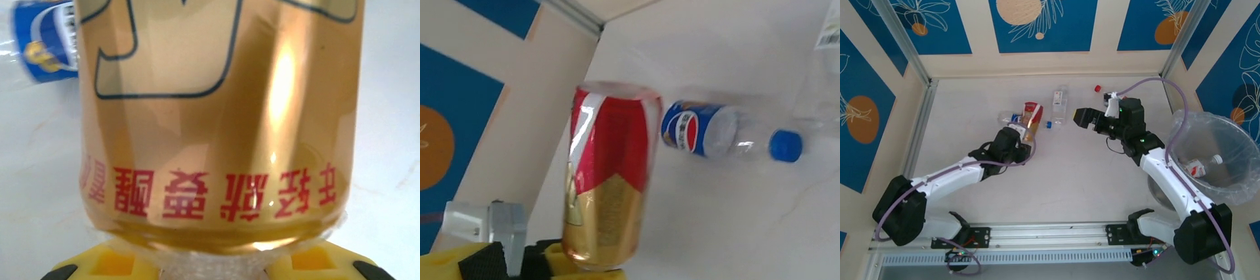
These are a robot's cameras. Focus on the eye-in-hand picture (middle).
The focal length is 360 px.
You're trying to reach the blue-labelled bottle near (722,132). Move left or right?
right
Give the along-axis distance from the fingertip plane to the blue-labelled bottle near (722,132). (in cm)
26.7 cm
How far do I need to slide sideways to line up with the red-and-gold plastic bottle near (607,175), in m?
0.049 m to the left
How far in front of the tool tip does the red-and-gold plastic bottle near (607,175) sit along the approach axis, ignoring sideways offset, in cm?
14.3 cm
